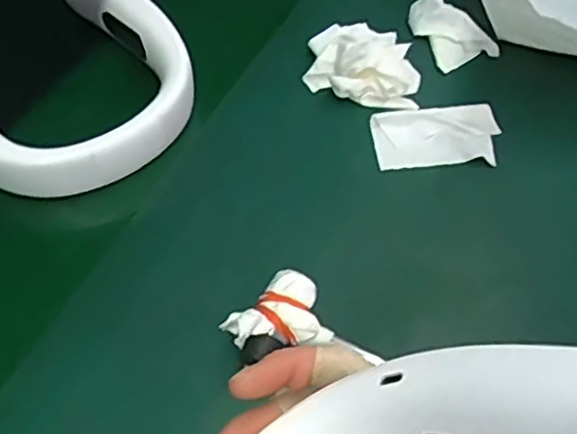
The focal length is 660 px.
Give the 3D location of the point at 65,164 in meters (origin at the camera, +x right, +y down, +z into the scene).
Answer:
(-0.150, -0.036, 0.452)

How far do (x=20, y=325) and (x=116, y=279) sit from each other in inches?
2.54

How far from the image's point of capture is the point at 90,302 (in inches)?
17.16

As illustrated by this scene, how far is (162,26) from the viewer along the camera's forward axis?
20.04 inches

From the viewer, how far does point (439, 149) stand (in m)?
0.492

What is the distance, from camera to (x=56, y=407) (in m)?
0.413

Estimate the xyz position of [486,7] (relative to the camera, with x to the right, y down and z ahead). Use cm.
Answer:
(16.3, -17.2, 52.8)

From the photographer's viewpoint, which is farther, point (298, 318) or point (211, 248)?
point (211, 248)

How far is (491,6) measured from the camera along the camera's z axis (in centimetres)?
51.5

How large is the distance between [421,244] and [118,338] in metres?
0.208

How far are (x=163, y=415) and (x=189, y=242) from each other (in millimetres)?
109

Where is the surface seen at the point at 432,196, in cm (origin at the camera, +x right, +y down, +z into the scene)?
(10.3, -1.5, 46.8)

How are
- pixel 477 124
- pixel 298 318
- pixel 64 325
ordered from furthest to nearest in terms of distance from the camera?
1. pixel 477 124
2. pixel 64 325
3. pixel 298 318

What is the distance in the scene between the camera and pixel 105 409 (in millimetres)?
411

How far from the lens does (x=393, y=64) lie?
521mm

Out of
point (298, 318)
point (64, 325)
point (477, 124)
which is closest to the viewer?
point (298, 318)

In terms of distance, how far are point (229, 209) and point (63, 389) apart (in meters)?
0.151

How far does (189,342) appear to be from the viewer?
41.1cm

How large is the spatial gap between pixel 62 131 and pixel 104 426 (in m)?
0.247

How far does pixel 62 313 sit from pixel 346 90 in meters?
0.259

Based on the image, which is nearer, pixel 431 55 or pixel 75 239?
pixel 75 239

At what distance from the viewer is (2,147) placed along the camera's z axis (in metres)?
0.448
